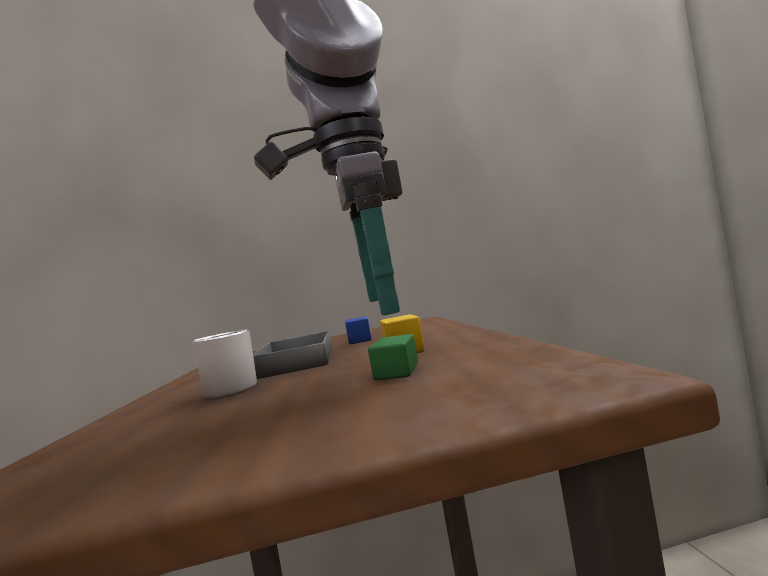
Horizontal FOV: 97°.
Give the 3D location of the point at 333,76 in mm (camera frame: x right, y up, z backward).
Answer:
(-46, 191, -311)

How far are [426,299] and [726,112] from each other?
3.227 ft

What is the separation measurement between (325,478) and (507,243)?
861 millimetres

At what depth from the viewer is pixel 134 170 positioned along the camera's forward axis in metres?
0.814

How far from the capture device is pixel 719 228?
100.7 centimetres

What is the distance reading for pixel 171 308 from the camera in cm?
81.9

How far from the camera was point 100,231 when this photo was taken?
2.633ft

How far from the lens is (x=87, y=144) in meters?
0.802

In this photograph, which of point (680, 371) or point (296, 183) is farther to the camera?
point (680, 371)

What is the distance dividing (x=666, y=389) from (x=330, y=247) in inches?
29.43

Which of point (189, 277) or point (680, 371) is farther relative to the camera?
point (680, 371)

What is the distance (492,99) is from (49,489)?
1.078m

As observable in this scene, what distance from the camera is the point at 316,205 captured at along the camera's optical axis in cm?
86.5

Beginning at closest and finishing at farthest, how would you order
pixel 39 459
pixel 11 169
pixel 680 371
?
pixel 39 459, pixel 11 169, pixel 680 371

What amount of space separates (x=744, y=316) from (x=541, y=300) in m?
0.619

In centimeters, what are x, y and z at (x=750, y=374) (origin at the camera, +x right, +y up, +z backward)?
(107.2, -25.3, -100.5)

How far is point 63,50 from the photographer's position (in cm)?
79.9

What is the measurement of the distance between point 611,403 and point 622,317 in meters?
0.936

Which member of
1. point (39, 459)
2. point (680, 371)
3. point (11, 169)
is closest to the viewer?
point (39, 459)

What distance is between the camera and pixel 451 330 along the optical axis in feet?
1.801

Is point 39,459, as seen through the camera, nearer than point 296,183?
Yes

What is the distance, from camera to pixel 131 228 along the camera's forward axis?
0.811 meters

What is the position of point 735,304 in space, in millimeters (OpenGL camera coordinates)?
(1032, -48, -1009)
